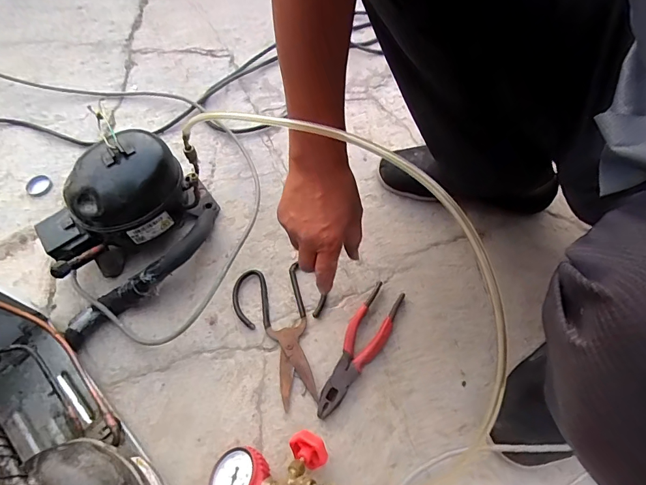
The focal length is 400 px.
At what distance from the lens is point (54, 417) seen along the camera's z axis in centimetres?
48.5

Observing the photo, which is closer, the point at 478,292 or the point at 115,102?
the point at 478,292

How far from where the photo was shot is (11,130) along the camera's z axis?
767 millimetres

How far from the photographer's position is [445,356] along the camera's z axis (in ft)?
1.79

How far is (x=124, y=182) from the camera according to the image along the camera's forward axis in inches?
19.59

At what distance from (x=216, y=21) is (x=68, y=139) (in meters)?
0.40

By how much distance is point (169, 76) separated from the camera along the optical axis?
2.695 ft

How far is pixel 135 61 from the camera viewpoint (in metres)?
0.85

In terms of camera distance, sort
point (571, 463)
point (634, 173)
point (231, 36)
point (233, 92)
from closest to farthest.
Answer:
point (634, 173), point (571, 463), point (233, 92), point (231, 36)

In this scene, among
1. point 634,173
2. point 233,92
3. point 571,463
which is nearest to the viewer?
point 634,173

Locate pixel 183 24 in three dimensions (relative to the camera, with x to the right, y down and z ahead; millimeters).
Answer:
(-309, -483, 879)

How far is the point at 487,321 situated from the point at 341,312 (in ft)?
0.67

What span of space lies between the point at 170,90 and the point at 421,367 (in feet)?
2.29

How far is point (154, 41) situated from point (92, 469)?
2.788ft

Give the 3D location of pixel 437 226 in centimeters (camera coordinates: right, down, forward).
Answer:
(18.0, -2.5, 63.9)

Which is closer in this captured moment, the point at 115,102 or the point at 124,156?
the point at 124,156

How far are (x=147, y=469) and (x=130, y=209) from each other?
298 mm

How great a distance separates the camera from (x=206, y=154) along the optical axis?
71.0 centimetres

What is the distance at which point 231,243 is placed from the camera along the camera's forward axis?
62.4 cm

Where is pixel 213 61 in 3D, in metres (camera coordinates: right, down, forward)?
(-0.232, -0.382, 0.840)

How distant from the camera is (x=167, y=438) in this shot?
1.632ft

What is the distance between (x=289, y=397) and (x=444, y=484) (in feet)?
0.68
